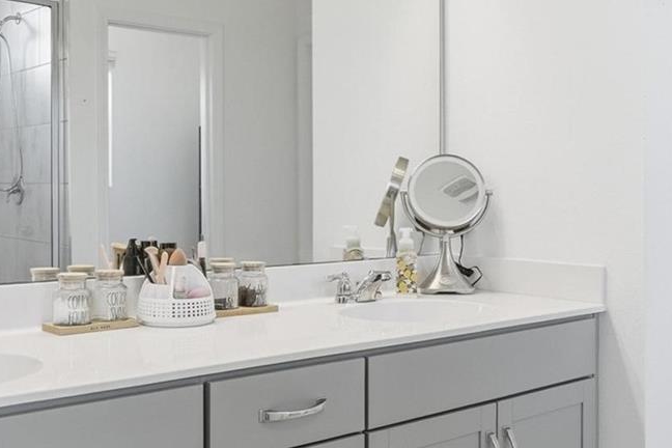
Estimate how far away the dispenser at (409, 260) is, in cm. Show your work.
Edge pixels: (408, 227), (405, 294)
True size ≈ 19.7 cm
Apparent size = √((408 − 405)² + (294 − 227)²) = 67 px
Focal length ≈ 830 px
Distance = focal length × true size ÷ apparent size = 830 × 19.7 ÷ 67 = 244.0 cm
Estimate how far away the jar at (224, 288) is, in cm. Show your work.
Edge pixels: (219, 258), (227, 310)
True size ≈ 13.1 cm
Apparent size = √((227 − 219)² + (310 − 258)²) = 53 px
Distance = focal length × true size ÷ apparent size = 830 × 13.1 ÷ 53 = 205.2 cm
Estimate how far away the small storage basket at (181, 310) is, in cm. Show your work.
Edge pixels: (136, 304), (214, 306)
True size ≈ 18.2 cm
Apparent size = √((214 − 136)² + (306 − 304)²) = 78 px
Distance = focal length × true size ÷ apparent size = 830 × 18.2 ÷ 78 = 193.7 cm
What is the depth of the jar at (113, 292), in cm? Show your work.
Edge pixels: (110, 268), (110, 321)
True size ≈ 12.1 cm
Apparent size = 321 − 268 = 53 px
Distance = focal length × true size ÷ apparent size = 830 × 12.1 ÷ 53 = 189.5 cm
